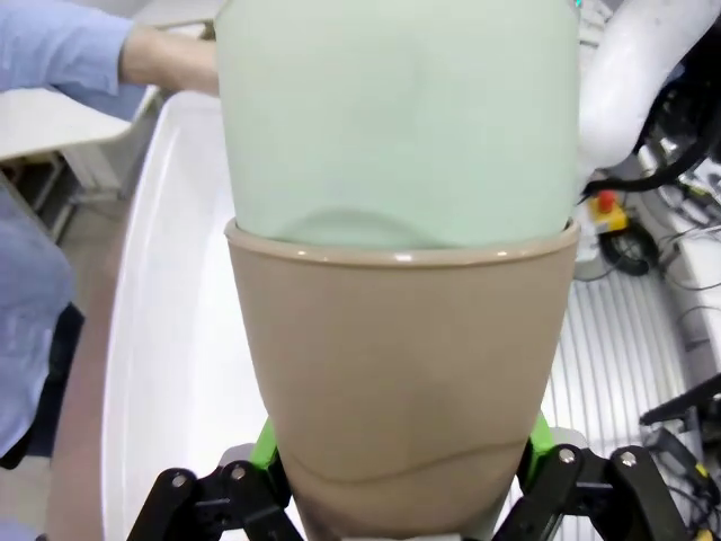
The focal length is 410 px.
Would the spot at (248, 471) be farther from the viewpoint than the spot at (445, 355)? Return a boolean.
True
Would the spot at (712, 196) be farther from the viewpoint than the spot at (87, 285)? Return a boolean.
False
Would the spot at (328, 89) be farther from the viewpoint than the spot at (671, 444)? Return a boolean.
False
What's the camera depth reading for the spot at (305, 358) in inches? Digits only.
2.9
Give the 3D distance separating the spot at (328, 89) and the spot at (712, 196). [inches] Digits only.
43.8
